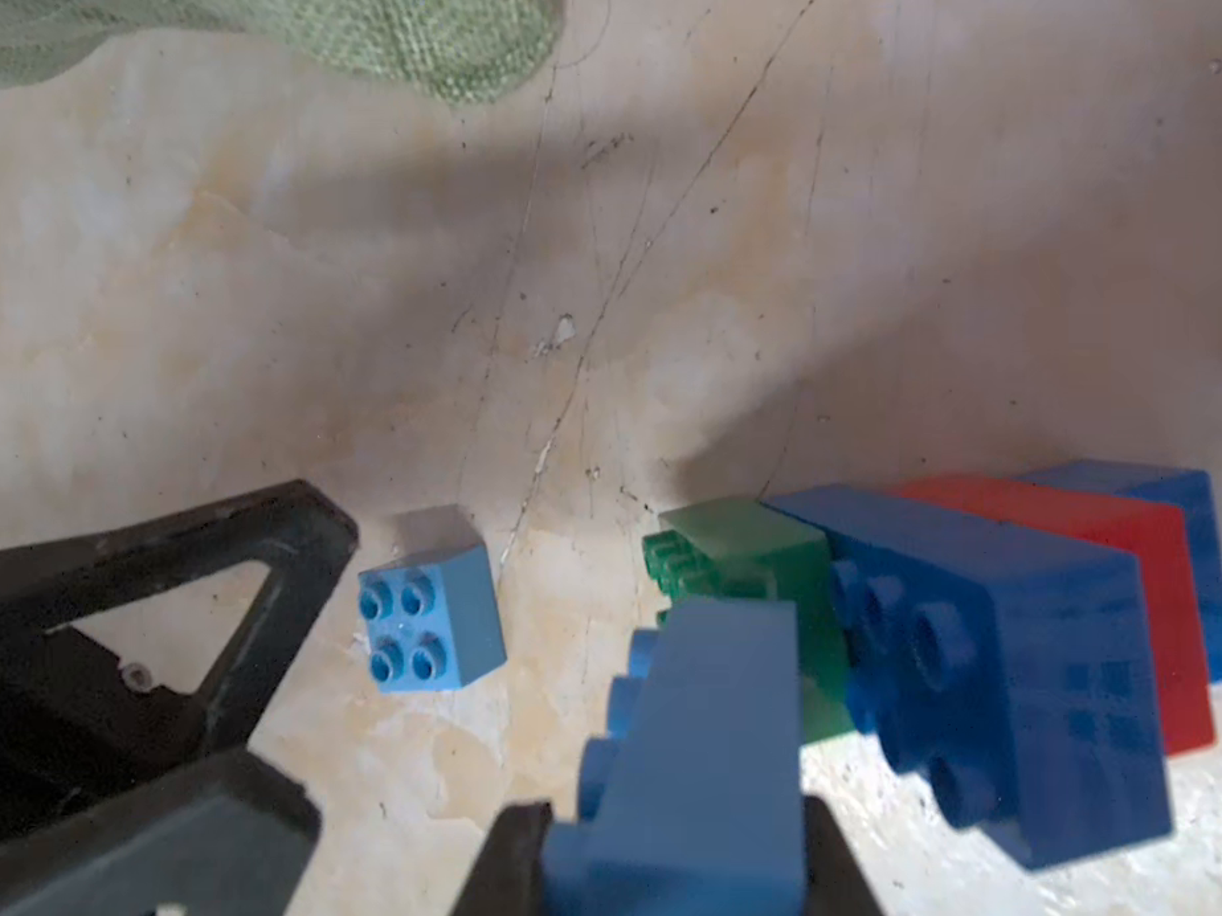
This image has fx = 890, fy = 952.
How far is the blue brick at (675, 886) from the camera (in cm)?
7.6
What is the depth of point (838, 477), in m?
0.200
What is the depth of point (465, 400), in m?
0.252
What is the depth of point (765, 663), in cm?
11.3
